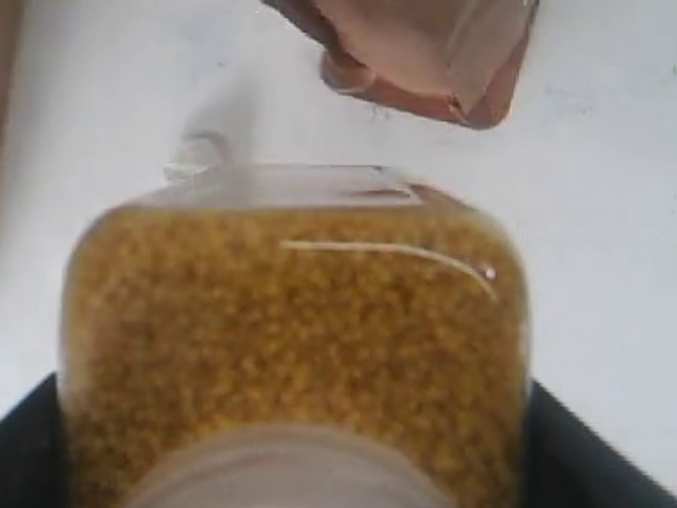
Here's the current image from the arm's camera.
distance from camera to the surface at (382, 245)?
3.8 inches or so.
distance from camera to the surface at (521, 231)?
11.7 inches or so.
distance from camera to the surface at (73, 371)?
3.8 inches or so.
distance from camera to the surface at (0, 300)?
12.3 inches or so.
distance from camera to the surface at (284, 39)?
11.9 inches or so.
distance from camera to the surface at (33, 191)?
12.2 inches or so.
